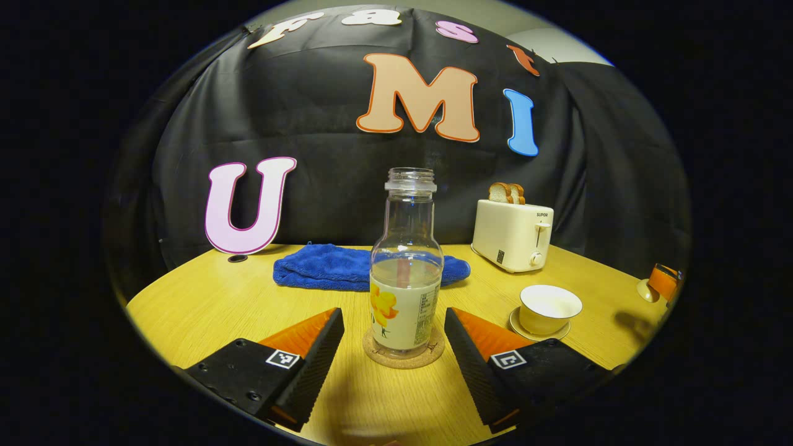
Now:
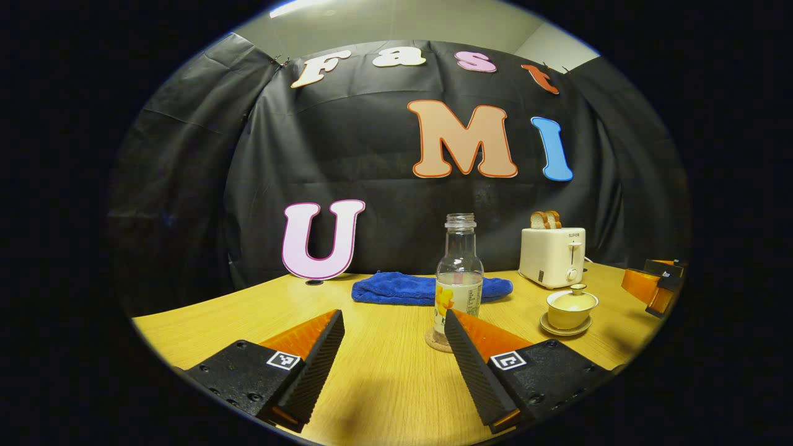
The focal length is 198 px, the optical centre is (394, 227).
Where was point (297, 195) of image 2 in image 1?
[223, 155]
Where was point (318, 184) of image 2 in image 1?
[247, 141]
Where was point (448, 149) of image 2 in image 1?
[403, 104]
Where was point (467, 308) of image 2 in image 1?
[419, 316]
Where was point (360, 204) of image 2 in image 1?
[291, 162]
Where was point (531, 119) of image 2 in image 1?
[504, 90]
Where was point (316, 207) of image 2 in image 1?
[242, 167]
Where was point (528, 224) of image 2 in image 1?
[485, 195]
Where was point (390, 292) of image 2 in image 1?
[319, 272]
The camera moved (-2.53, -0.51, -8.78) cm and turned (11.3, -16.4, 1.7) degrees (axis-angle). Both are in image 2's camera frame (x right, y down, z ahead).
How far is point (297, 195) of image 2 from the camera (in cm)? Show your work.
Match in image 1: (223, 155)
Lens distortion: too large to triangulate
Depth by eye ≈ 60.6 cm
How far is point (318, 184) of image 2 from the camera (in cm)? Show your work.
Match in image 1: (247, 141)
Lens distortion: too large to triangulate
Depth by eye ≈ 61.2 cm
